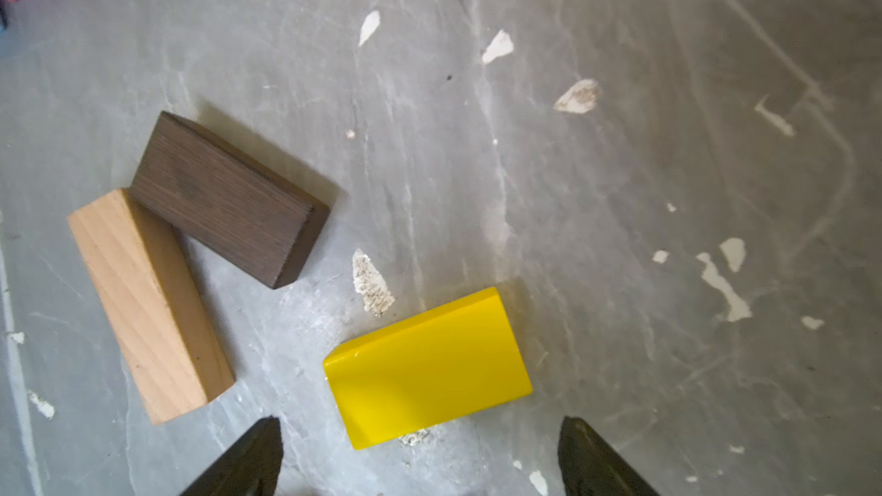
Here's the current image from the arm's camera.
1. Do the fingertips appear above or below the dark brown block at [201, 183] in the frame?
below
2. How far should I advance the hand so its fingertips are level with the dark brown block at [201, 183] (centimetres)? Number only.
4.1
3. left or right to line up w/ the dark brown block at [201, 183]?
left
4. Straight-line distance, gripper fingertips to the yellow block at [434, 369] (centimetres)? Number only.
1.8
